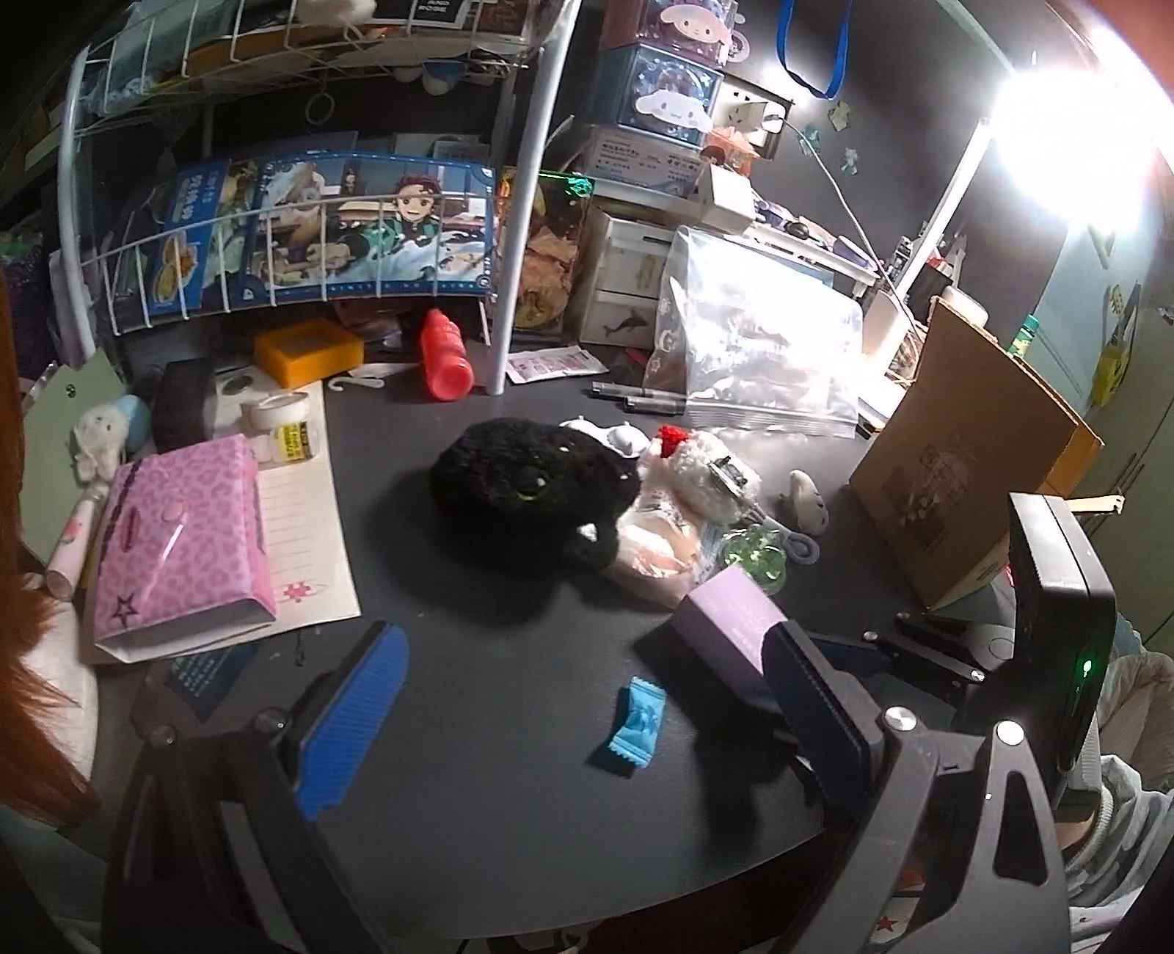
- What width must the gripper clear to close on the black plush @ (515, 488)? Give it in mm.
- 94 mm.
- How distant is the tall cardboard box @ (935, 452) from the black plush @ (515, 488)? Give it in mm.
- 287 mm.
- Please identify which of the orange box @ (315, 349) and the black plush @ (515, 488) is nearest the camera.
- The black plush.
